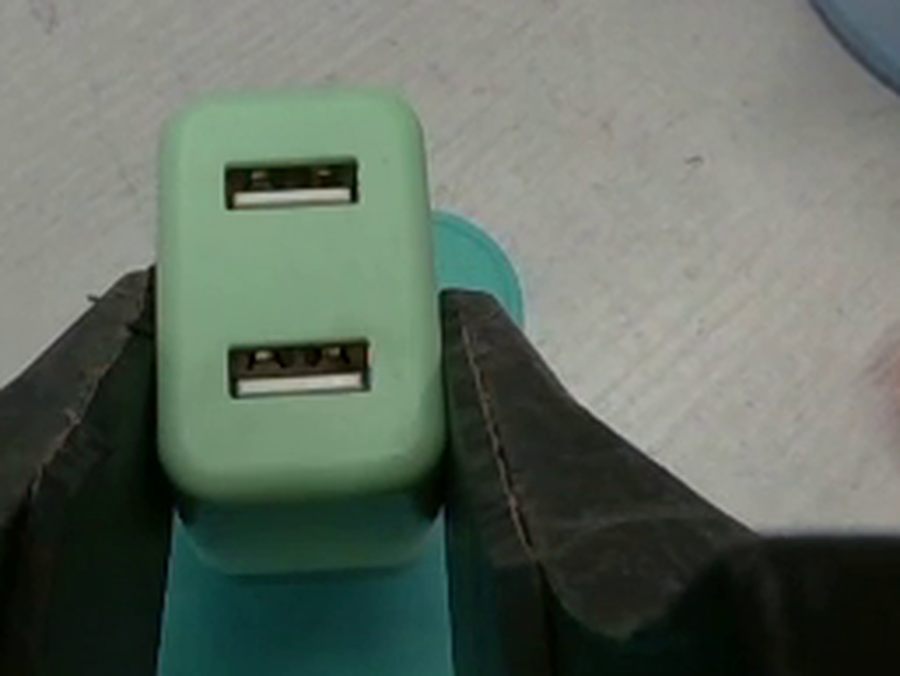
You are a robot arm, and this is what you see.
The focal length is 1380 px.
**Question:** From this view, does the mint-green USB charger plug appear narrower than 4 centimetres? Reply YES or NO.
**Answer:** YES

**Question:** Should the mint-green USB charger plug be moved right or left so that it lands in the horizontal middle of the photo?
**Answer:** right

